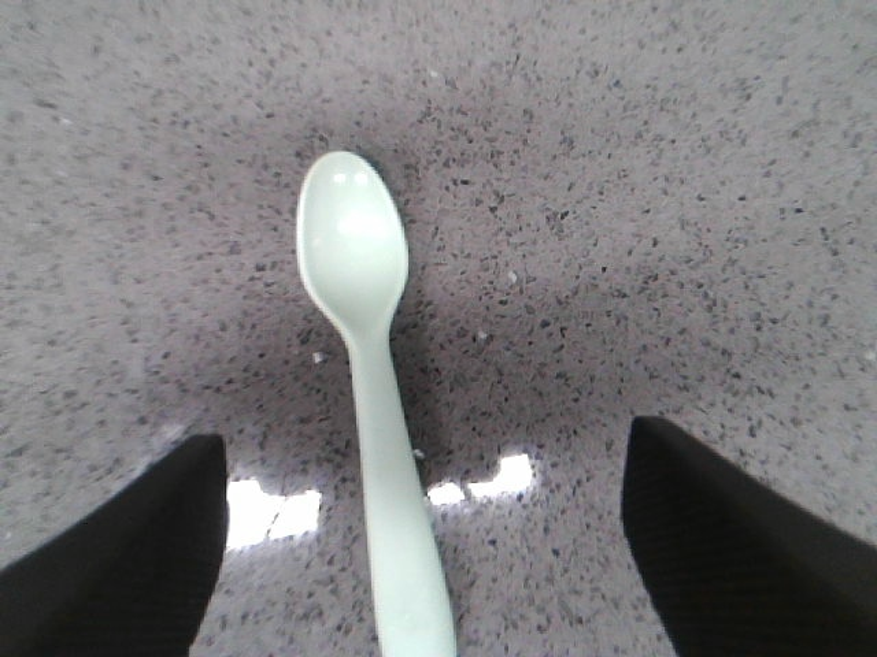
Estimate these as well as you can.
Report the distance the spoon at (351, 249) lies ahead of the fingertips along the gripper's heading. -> about 9.0 cm
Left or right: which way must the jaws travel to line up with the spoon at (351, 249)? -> left
